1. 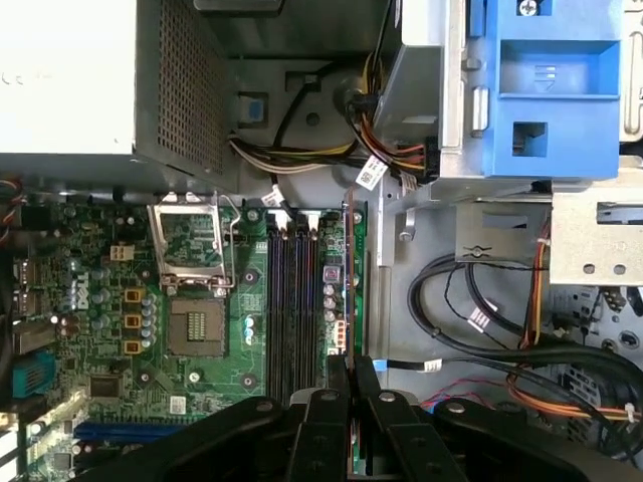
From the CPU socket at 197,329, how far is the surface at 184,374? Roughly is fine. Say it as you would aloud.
Four centimetres.
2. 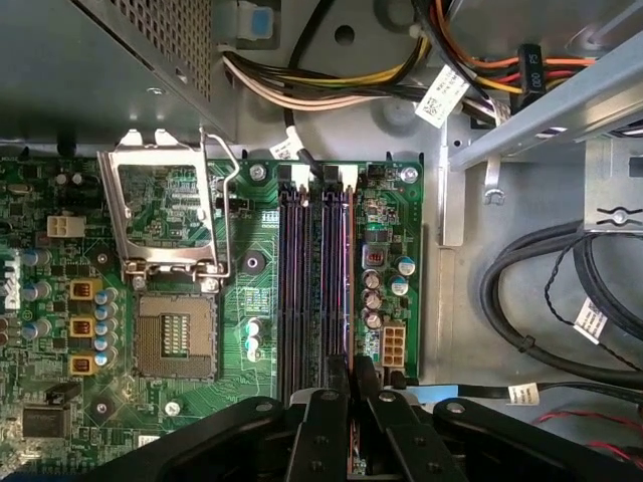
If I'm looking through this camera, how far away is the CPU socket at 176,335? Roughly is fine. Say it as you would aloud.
Nineteen centimetres.
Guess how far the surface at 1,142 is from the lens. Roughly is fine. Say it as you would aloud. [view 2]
Twenty centimetres.
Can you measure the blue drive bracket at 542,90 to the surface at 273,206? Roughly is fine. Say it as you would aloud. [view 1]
Nineteen centimetres.
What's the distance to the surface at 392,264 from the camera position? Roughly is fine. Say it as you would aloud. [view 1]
Twenty-eight centimetres.
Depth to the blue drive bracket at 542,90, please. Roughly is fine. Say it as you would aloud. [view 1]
Thirteen centimetres.
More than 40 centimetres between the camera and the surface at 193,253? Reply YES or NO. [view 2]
NO.
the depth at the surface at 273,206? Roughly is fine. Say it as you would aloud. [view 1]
Twenty-nine centimetres.
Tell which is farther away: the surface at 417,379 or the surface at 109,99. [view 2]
The surface at 417,379.
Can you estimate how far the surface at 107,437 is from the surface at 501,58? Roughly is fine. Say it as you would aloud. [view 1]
Thirty-three centimetres.
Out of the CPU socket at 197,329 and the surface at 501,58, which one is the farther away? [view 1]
The CPU socket at 197,329.
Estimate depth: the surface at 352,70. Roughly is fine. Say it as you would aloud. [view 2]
Twenty centimetres.
